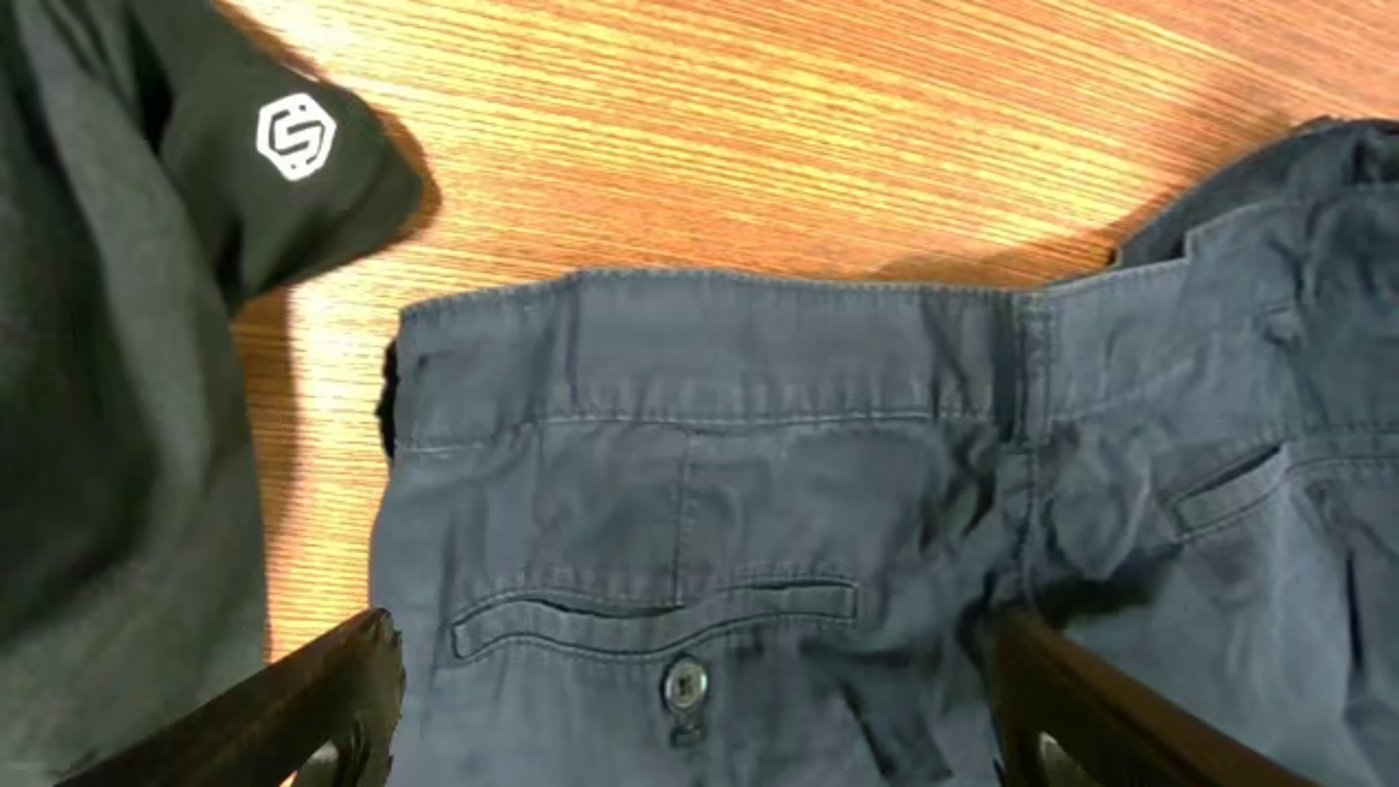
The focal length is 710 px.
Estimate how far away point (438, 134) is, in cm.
18.9
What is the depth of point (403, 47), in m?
0.18
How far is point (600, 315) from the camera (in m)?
0.19
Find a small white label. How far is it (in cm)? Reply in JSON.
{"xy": [294, 121], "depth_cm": 16.3}
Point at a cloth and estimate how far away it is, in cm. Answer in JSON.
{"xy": [746, 477], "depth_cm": 21.3}
